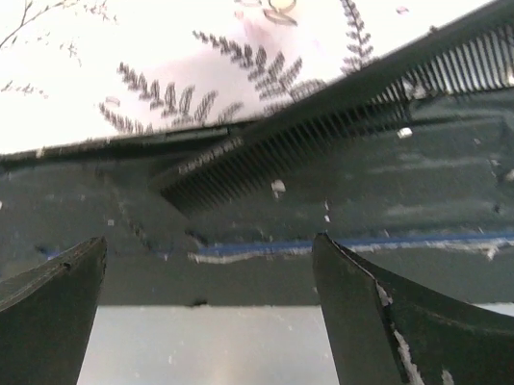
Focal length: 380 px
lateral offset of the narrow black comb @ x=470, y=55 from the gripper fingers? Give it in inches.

3.0 to the right

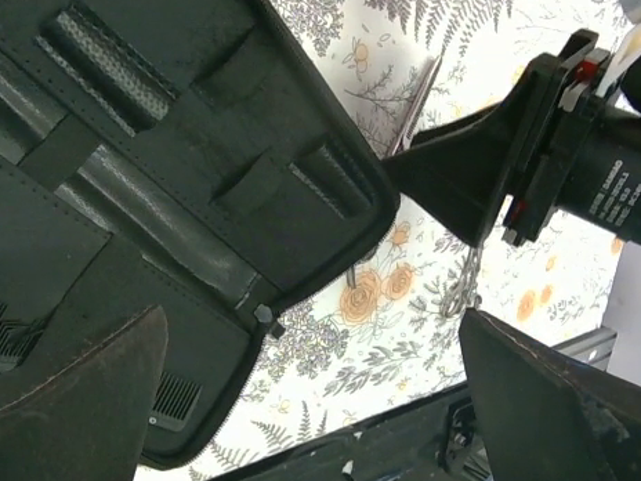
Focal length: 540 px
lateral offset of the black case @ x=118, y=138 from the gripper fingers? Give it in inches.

3.4 to the left

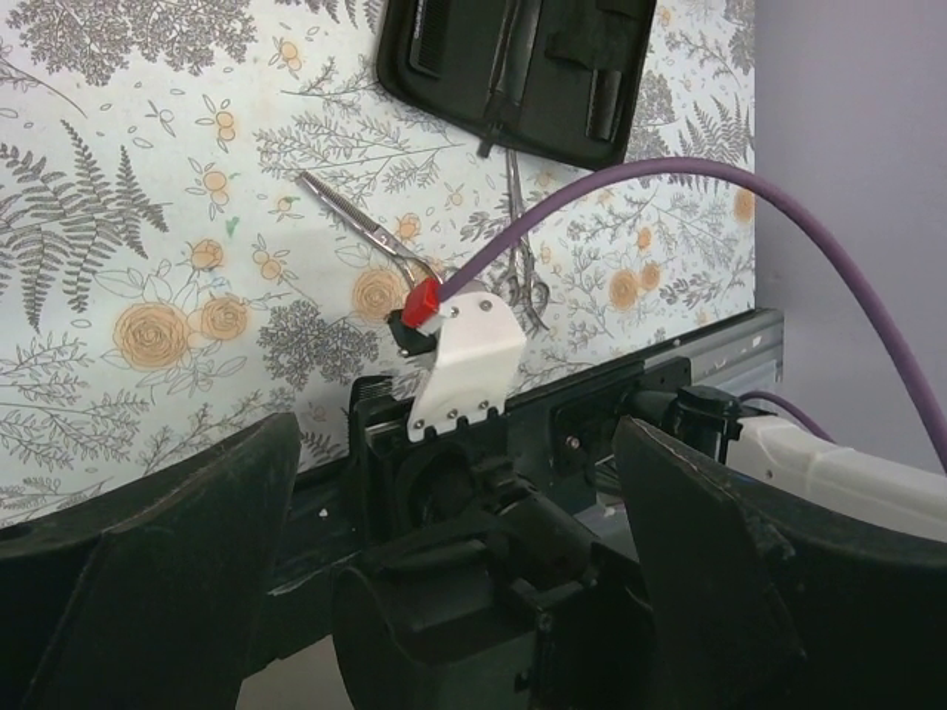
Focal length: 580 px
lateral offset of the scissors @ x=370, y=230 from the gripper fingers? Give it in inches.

2.5 to the left

